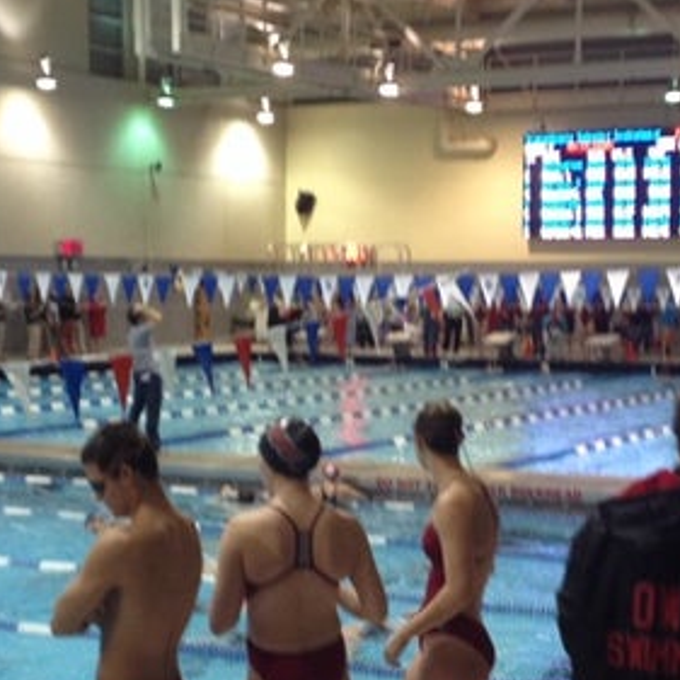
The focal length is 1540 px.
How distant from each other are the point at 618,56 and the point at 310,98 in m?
7.37

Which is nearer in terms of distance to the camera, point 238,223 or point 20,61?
point 20,61

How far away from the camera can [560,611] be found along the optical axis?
2.86 meters

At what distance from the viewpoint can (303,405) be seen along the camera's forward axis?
2042cm

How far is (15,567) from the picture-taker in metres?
10.3

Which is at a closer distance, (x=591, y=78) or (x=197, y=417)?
(x=197, y=417)

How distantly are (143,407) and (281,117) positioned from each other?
19924mm

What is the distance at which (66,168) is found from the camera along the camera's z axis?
27.6 metres

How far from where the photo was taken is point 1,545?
439 inches

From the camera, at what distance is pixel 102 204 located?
28485 mm

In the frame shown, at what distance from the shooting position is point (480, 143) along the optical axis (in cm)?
3136

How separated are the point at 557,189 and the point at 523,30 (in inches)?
237

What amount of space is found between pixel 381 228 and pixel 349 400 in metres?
12.1

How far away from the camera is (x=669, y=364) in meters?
26.5

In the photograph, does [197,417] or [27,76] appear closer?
[197,417]

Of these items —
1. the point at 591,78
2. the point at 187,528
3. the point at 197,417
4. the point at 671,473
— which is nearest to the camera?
the point at 671,473

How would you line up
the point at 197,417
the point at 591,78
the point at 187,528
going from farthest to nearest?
the point at 591,78, the point at 197,417, the point at 187,528

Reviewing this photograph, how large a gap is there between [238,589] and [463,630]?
2.38 ft

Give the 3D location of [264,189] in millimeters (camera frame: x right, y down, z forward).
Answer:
(-1603, -3202, 33208)

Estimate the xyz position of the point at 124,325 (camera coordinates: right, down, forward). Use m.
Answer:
(-4.02, -0.26, 28.82)

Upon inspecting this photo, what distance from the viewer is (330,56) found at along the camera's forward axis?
27.7m

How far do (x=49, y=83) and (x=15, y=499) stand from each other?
14795 mm

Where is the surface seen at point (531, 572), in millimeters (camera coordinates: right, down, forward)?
(1291, 1569, 10290)
